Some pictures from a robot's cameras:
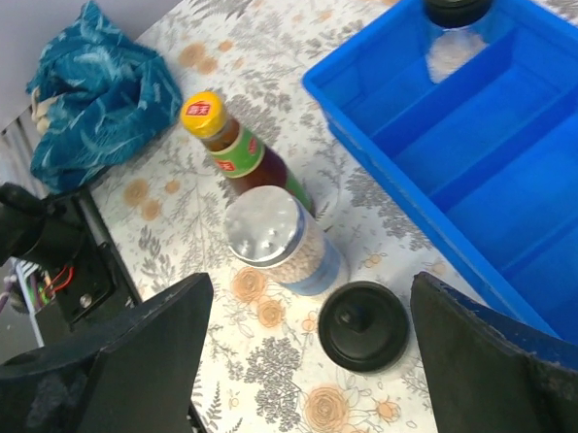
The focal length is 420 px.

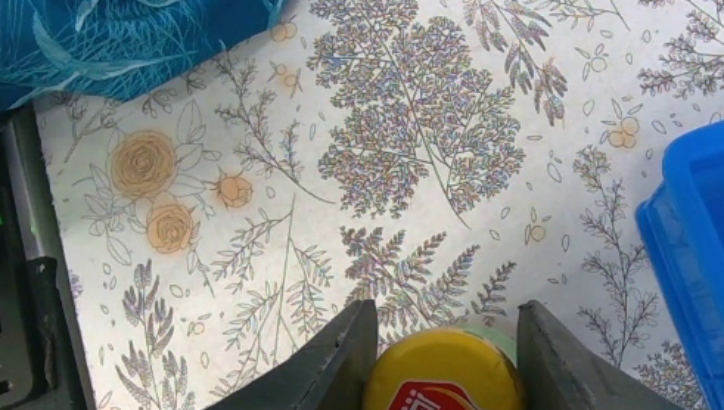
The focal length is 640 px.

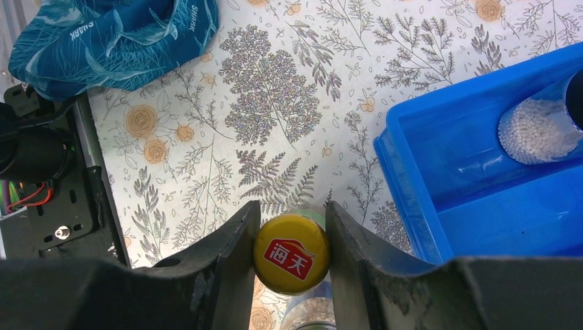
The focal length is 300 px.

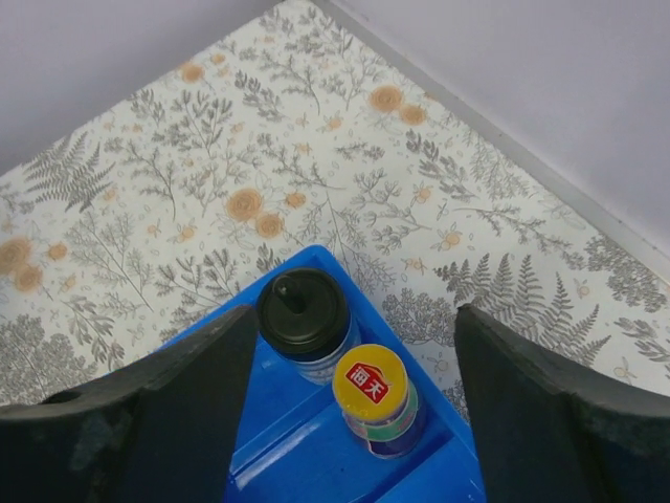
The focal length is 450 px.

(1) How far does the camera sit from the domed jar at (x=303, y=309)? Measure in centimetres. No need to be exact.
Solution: About 30 cm.
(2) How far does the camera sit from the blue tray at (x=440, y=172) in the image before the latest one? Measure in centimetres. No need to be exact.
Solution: It's 30 cm away.
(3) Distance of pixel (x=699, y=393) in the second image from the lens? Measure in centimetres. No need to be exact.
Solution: Pixel (x=699, y=393) in the second image sits about 27 cm away.
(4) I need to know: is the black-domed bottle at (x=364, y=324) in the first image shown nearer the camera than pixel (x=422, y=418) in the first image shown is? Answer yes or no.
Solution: yes
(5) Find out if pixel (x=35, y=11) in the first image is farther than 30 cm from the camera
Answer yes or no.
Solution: yes
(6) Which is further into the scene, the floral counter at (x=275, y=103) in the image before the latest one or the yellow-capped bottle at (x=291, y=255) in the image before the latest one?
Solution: The farther one is the floral counter.
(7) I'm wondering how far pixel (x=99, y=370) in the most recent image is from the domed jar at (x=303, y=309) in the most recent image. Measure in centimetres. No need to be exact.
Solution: About 25 cm, straight-line.
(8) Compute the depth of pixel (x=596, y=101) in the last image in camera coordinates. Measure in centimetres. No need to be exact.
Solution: Depth: 36 cm.
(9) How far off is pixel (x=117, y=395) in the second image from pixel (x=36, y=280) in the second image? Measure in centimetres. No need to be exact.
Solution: Estimated: 8 cm.
